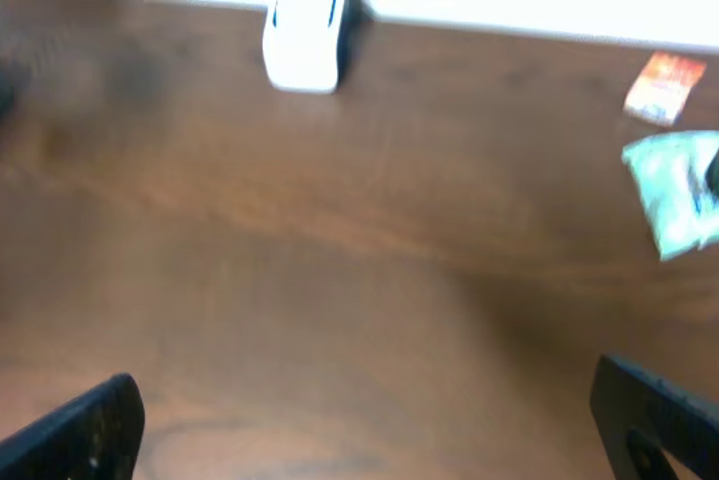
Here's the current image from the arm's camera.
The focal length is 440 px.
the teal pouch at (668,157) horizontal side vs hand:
right
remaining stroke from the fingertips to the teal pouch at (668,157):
33.7 cm
